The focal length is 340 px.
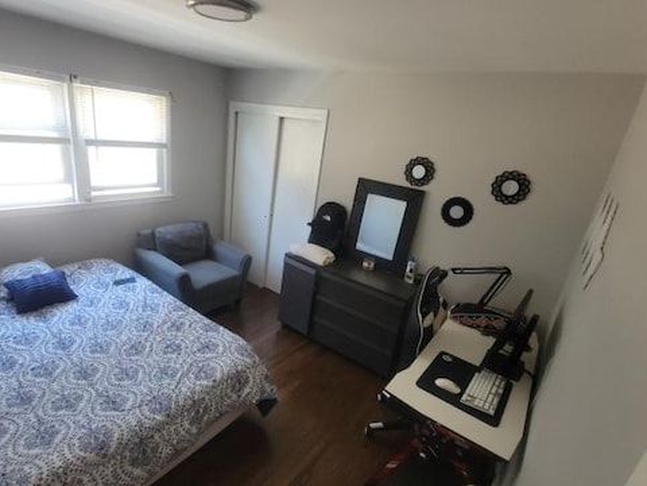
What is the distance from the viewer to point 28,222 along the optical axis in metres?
2.56

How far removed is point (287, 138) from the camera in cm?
349

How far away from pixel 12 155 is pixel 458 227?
136 inches

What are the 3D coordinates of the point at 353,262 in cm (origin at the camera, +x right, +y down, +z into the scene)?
(26, 18, 312)

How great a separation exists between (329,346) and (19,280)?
2402 millimetres

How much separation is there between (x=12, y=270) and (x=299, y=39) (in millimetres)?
2551

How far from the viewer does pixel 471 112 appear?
8.26 ft

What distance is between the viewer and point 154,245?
10.8 feet

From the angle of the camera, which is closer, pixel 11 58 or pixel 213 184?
pixel 11 58

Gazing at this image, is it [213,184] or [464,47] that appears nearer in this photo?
[464,47]

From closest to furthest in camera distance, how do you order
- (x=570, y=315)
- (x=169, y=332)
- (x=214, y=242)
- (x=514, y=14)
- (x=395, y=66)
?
(x=514, y=14) → (x=570, y=315) → (x=169, y=332) → (x=395, y=66) → (x=214, y=242)

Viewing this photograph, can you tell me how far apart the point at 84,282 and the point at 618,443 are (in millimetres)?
3086

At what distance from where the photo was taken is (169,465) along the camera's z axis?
5.56 feet

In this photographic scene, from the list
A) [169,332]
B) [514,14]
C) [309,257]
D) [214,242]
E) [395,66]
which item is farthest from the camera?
[214,242]

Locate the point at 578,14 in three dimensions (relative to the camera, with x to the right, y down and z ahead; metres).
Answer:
(0.88, -0.79, 1.25)

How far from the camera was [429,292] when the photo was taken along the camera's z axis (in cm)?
208

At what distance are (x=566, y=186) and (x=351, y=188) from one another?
157 cm

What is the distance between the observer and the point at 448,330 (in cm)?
228

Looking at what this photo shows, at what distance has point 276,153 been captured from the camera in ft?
11.6

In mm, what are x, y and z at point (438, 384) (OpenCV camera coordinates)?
(544, 676, 1668)

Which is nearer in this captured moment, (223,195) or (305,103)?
(305,103)

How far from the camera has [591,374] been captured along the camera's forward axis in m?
0.88

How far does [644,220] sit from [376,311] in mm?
1890
